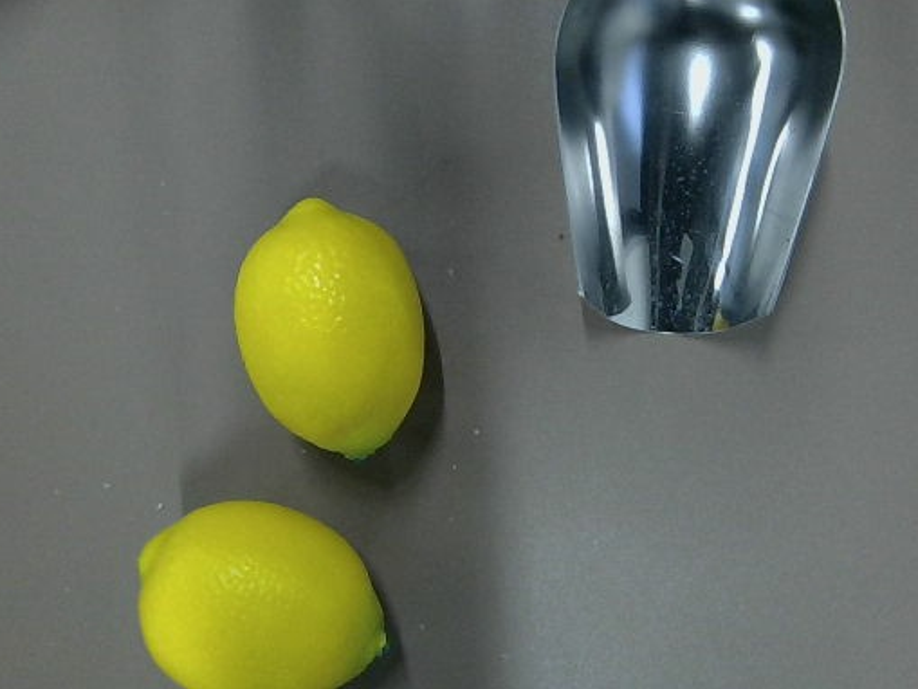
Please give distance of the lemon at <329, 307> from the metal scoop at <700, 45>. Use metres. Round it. I get 0.15 metres.
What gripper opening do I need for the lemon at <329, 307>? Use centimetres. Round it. About 7 centimetres, judging by the image.
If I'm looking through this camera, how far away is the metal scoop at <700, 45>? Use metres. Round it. Depth: 0.28 metres.
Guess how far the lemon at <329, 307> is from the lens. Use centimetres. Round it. I'd say 27 centimetres.
